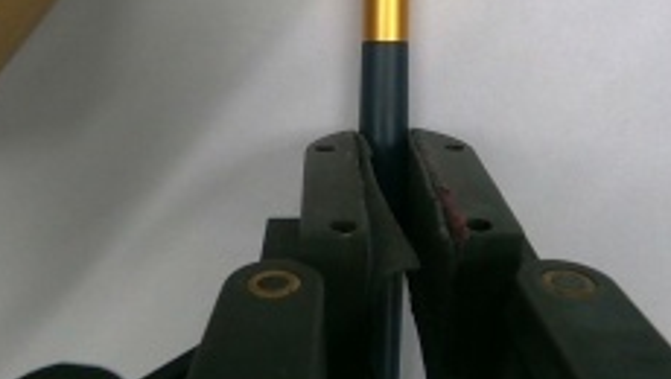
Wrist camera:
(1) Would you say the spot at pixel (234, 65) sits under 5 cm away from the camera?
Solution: No
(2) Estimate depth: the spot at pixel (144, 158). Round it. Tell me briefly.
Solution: Around 11 cm.
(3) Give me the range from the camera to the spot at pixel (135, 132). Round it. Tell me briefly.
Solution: Somewhere near 11 cm.
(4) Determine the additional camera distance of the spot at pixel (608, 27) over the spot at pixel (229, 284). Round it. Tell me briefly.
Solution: Roughly 3 cm.
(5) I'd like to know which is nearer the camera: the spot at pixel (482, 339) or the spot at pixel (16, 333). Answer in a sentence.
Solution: That would be the spot at pixel (482, 339).
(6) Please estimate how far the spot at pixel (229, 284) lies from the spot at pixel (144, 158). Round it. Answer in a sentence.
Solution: That's roughly 5 cm.
